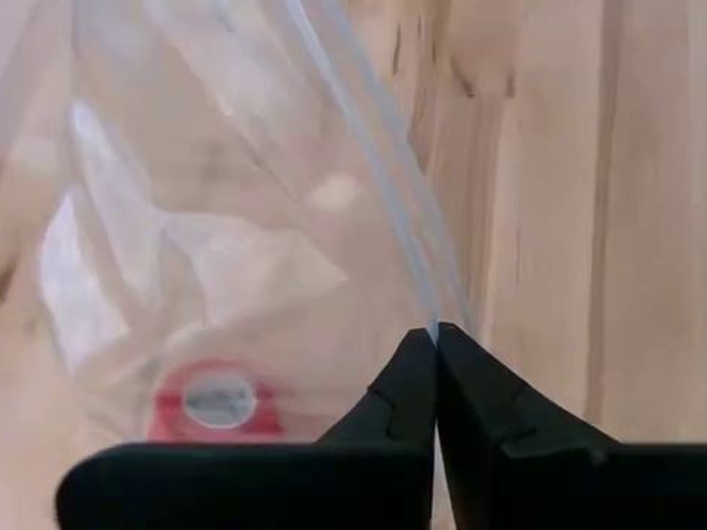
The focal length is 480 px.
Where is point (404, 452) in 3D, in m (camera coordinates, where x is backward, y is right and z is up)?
(-0.035, 0.004, -0.014)

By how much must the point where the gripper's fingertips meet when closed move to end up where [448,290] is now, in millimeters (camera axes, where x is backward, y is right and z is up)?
(-138, 32, 7)

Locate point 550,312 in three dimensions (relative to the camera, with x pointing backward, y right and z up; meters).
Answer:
(-0.229, 0.097, -0.024)

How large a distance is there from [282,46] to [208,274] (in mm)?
167

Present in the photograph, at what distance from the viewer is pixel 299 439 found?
0.799 ft

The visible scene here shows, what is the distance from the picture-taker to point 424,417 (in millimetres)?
64

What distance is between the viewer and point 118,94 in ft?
1.191

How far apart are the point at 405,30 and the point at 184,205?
7.17 inches

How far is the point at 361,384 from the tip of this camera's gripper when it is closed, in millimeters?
142

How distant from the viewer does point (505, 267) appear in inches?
9.53

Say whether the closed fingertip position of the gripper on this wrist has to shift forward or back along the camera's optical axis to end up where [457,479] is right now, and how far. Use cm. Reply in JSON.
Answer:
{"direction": "back", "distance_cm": 3.0}

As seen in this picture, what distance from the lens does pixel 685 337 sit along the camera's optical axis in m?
0.208

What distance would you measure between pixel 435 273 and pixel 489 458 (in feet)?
0.633

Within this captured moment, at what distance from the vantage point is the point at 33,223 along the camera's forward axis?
347mm

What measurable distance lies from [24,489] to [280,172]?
0.234 meters

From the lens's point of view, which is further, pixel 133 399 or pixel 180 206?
pixel 180 206

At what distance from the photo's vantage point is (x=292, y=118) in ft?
1.020

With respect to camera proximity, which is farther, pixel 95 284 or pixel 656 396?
pixel 95 284

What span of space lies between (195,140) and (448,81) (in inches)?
6.72

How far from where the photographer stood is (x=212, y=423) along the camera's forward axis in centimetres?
26.0

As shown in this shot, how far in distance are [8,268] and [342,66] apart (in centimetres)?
26.5

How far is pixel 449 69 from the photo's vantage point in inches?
11.43

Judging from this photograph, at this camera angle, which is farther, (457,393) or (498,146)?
(498,146)

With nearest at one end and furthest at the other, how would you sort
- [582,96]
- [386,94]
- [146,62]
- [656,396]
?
[656,396] < [582,96] < [386,94] < [146,62]

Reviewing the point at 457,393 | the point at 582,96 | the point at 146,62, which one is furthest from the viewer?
the point at 146,62

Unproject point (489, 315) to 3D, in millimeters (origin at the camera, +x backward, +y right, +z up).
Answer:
(-237, 69, -26)

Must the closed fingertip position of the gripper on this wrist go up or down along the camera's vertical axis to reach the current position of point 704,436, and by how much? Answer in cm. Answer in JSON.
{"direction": "down", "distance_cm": 5.4}
